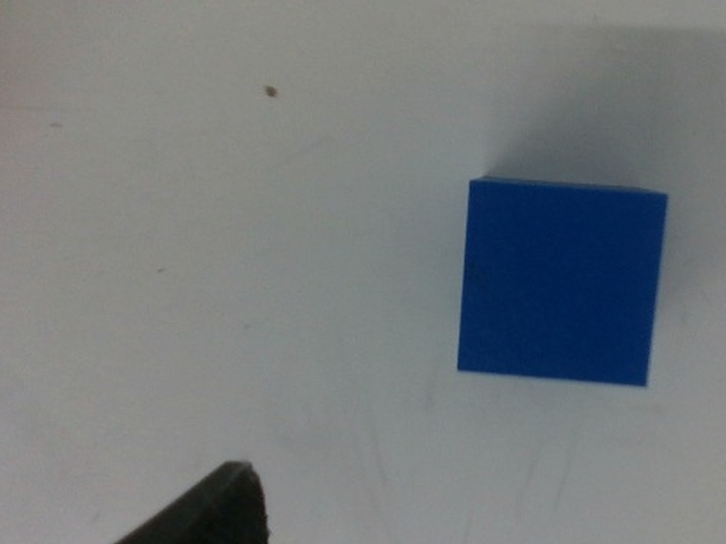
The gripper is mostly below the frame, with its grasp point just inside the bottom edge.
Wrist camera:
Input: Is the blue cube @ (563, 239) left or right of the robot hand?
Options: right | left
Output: right
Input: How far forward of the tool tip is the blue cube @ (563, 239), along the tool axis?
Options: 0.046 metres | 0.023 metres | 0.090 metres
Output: 0.090 metres
